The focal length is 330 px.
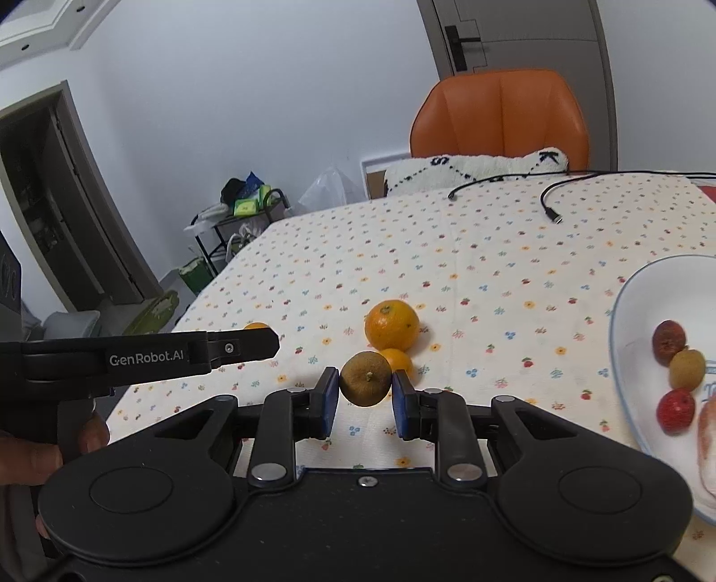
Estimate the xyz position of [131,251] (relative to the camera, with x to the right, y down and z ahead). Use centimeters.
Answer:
(-191.4, -35.6, 219.1)

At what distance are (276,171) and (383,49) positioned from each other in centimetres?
91.3

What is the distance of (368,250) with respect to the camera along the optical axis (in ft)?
1.244

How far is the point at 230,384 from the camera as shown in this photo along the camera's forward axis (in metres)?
0.259

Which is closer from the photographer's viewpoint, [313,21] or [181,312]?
[313,21]

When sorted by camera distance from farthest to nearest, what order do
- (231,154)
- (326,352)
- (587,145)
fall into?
(231,154), (587,145), (326,352)

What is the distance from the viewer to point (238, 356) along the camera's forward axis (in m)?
0.160

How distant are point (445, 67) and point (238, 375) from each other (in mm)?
1585

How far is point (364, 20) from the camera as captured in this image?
1.193 m

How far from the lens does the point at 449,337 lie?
236mm

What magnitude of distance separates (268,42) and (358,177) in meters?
0.922

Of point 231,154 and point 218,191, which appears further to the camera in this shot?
point 218,191

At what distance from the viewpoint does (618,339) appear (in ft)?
0.470

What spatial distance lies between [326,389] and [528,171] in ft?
2.397

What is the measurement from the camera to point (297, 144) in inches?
65.97

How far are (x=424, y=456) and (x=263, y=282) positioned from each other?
291 mm

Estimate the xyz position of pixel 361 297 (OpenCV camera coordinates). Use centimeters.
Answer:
(-0.6, 0.2, 30.8)

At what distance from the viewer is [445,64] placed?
4.136 ft

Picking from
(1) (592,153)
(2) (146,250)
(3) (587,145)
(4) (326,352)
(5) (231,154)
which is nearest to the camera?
(4) (326,352)

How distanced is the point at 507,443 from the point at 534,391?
5.06 inches

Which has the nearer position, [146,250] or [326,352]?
[326,352]

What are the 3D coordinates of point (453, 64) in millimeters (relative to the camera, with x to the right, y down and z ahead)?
(399, -1077, 1249)

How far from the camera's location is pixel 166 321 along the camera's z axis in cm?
202.0
